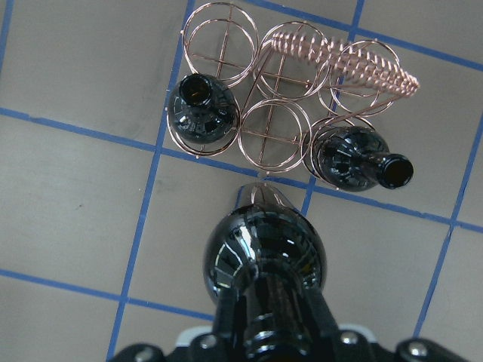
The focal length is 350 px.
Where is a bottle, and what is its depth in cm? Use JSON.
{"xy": [355, 161], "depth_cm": 35.0}
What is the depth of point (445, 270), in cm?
56.8
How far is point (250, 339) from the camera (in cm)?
11.3
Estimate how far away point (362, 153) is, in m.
0.344
